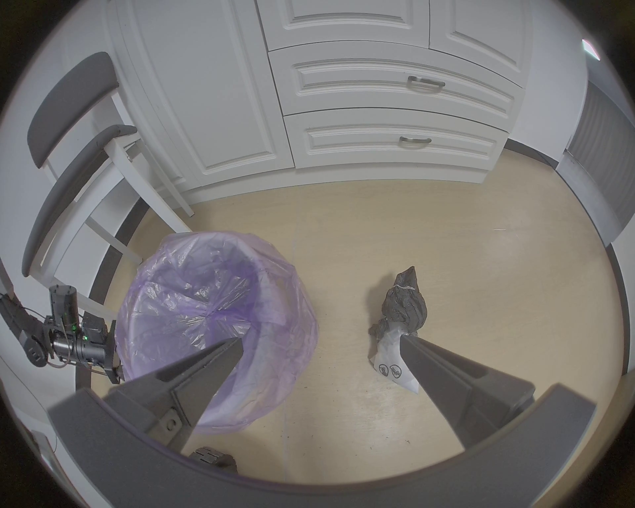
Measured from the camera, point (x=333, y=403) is 273 millimeters away.
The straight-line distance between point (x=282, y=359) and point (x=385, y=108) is 591 millimeters.
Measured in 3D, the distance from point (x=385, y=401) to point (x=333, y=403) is 103 millimeters.
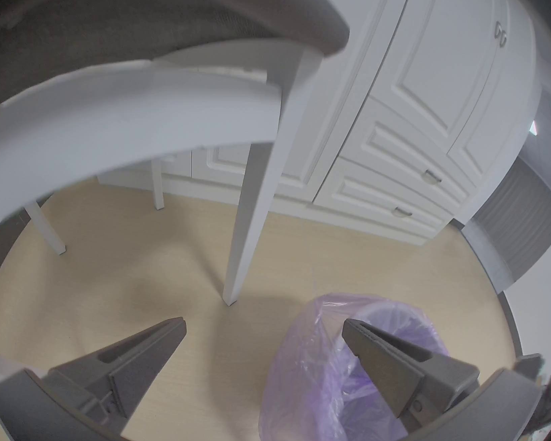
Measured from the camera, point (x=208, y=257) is 421 millimeters away.
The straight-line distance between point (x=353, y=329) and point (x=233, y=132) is 127 millimeters.
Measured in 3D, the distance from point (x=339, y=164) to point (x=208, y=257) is 456 millimeters.
